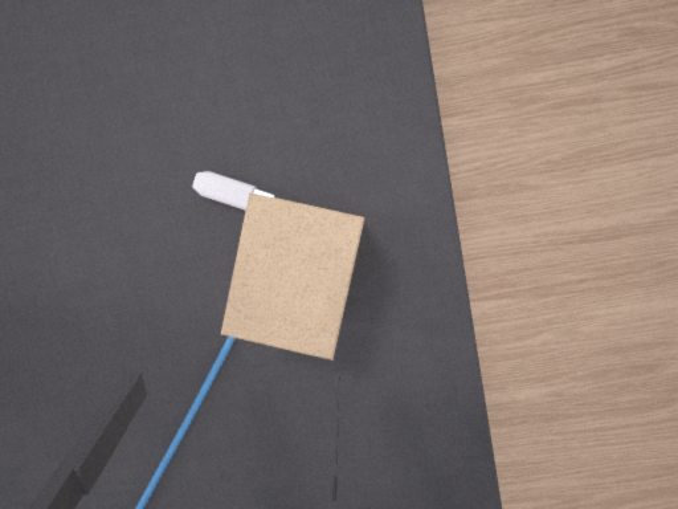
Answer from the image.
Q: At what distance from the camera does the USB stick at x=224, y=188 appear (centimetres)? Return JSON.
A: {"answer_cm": 24.2}
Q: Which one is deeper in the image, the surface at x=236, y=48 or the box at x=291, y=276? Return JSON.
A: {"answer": "surface at x=236, y=48"}
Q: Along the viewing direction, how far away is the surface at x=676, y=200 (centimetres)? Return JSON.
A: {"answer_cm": 84.5}
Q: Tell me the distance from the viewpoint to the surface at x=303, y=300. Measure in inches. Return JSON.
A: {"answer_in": 6.8}
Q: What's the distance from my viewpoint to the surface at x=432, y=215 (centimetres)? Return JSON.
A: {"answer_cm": 24.8}
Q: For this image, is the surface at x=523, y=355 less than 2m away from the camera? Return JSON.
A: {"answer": true}
